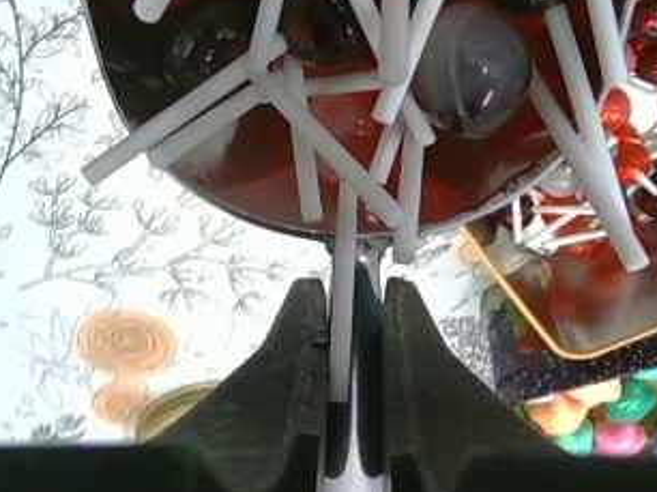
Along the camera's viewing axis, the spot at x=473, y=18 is 11.3 cm out.
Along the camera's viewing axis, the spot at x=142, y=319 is 33.2 cm out.
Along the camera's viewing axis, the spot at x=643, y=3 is 22.7 cm out.
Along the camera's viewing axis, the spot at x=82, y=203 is 29.3 cm out.
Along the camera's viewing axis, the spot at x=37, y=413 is 37.3 cm out.
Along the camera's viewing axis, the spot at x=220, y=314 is 33.1 cm out.
